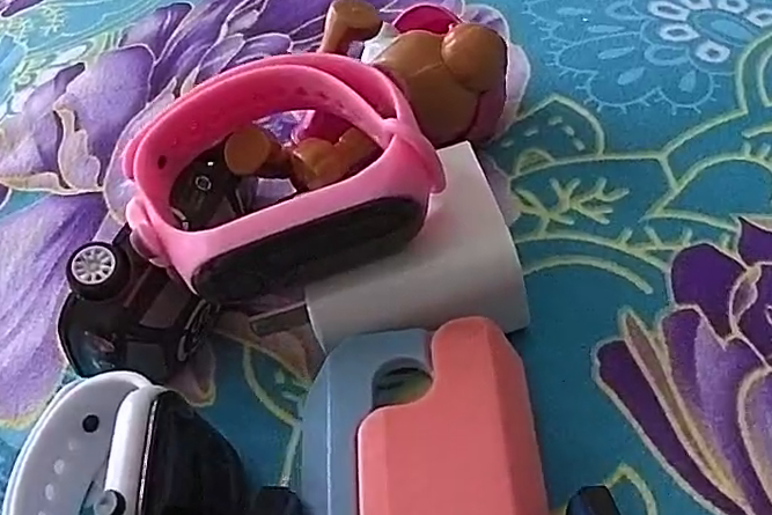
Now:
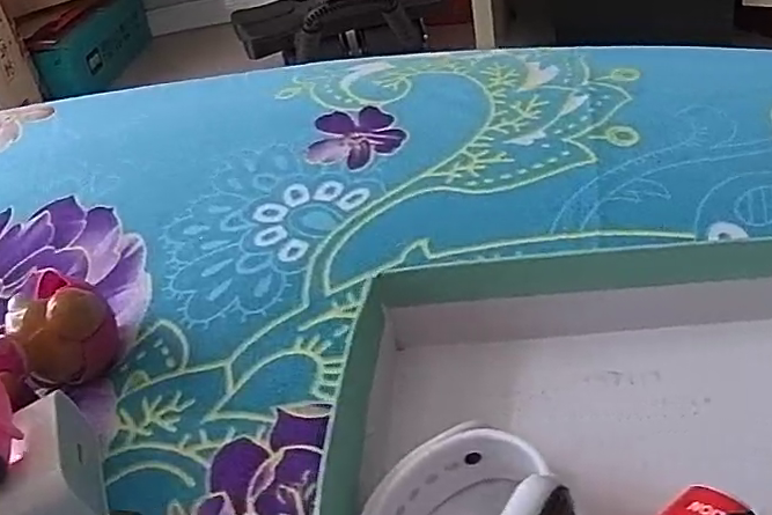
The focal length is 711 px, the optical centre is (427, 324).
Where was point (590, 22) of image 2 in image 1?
out of view
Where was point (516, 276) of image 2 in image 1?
out of view
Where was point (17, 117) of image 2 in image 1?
out of view
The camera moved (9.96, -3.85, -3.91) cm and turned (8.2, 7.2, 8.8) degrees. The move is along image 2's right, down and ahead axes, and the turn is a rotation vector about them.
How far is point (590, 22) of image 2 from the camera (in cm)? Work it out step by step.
Same point in image 1: out of view, so can't triangulate
Estimated depth ≈ 112.8 cm
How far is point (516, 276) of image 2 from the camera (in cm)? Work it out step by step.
Same point in image 1: out of view, so can't triangulate
Estimated depth ≈ 20.3 cm
